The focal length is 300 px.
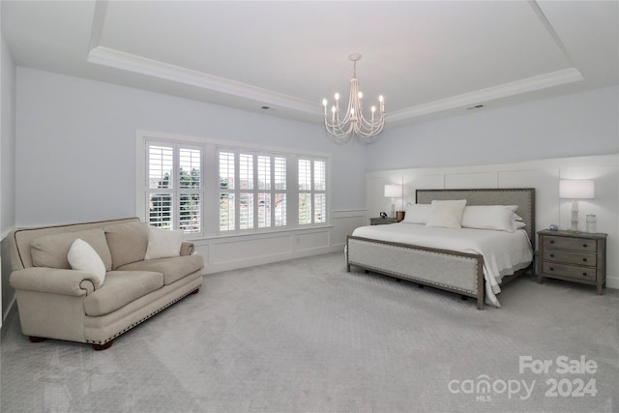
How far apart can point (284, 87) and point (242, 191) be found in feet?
5.71

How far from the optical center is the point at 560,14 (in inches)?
91.4

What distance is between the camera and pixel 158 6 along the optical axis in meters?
2.45

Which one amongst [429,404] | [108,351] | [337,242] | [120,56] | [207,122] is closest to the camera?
[429,404]

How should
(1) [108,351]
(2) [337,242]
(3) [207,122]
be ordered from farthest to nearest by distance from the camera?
(2) [337,242] > (3) [207,122] > (1) [108,351]

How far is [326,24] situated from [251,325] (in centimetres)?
280

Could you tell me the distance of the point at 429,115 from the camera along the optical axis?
5.22 metres

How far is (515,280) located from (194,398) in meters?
4.21

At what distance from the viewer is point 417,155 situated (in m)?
5.89

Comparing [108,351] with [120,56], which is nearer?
[108,351]

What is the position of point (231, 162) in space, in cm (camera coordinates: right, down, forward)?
(-123, -70, 477)

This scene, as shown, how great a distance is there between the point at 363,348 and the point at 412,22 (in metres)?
2.79

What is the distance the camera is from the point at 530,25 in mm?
2705

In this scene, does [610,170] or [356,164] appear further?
[356,164]

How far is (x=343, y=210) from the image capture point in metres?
6.37

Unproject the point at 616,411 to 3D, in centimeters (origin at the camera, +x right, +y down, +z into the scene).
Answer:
(171, 114, 168)

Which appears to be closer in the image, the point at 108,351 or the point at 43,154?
the point at 108,351

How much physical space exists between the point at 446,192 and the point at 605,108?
2255mm

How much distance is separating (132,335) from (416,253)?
3.09 metres

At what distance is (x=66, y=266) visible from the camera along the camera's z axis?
268cm

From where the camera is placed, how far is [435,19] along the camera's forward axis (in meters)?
2.62

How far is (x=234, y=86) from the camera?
13.6 feet

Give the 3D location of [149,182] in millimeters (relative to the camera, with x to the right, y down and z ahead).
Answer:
(-2130, -322, 4012)
